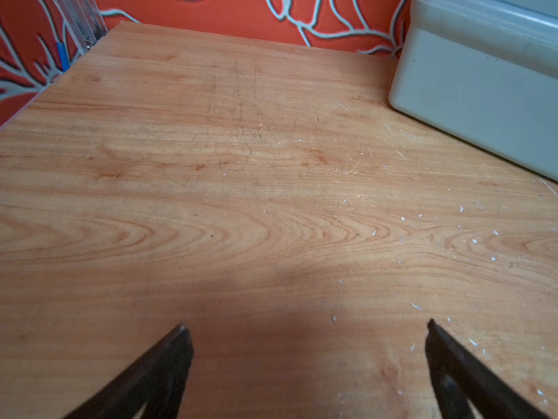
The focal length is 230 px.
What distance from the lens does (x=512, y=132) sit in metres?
0.23

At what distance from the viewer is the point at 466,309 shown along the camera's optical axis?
15.6 cm

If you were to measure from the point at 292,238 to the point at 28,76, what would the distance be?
395 millimetres

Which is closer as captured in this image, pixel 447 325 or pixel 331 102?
pixel 447 325

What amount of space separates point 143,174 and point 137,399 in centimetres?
17.7

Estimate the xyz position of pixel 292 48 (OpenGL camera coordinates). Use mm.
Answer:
(22, 235, -361)

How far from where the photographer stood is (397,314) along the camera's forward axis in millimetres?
154

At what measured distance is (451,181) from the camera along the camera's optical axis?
0.729ft

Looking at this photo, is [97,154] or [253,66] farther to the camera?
[253,66]

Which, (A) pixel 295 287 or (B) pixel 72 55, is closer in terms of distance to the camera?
(A) pixel 295 287

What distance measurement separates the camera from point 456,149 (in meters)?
0.25

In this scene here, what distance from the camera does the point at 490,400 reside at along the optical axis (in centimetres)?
5.7

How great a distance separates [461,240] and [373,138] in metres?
0.13

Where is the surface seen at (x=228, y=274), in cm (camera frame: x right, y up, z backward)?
(-3.3, -4.2, -16.8)

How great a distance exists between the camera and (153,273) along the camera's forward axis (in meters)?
0.17

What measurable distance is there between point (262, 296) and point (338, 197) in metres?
0.10

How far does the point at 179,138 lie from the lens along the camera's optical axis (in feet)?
0.79
